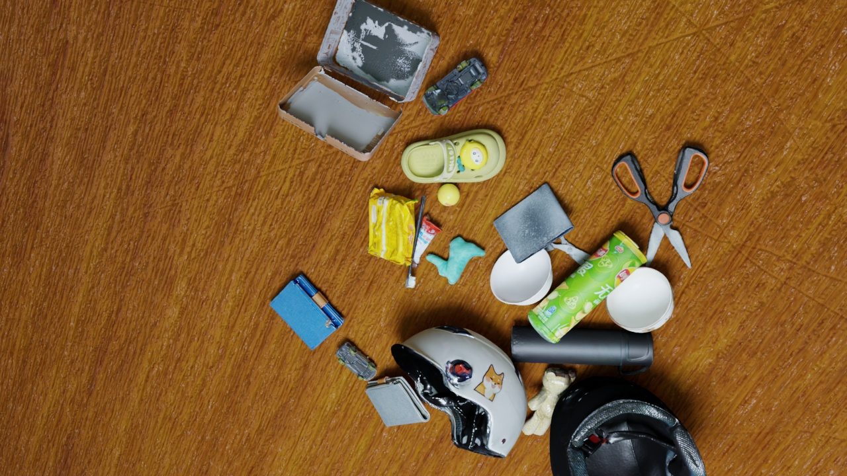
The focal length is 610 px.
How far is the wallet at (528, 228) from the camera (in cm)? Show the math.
Edges: (503, 241), (561, 206)
Real size: about 12.0 cm
Size in pixels = sqrt((561 - 503)^2 + (241 - 206)^2) = 68 px
Depth = focal length * real size / size in pixels = 610 * 12.0 / 68 = 107.6 cm
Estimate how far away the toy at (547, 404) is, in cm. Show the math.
Edges: (563, 368), (527, 435)
Real size: about 14.4 cm
Size in pixels = sqrt((563 - 527)^2 + (435 - 368)^2) = 76 px
Depth = focal length * real size / size in pixels = 610 * 14.4 / 76 = 115.6 cm
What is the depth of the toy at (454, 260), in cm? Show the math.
Edges: (439, 274), (472, 242)
Real size: about 8.6 cm
Size in pixels = sqrt((472 - 439)^2 + (274 - 242)^2) = 46 px
Depth = focal length * real size / size in pixels = 610 * 8.6 / 46 = 114.0 cm
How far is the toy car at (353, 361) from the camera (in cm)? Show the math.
Edges: (339, 346), (374, 376)
Real size: about 9.4 cm
Size in pixels = sqrt((374 - 339)^2 + (376 - 346)^2) = 46 px
Depth = focal length * real size / size in pixels = 610 * 9.4 / 46 = 124.7 cm
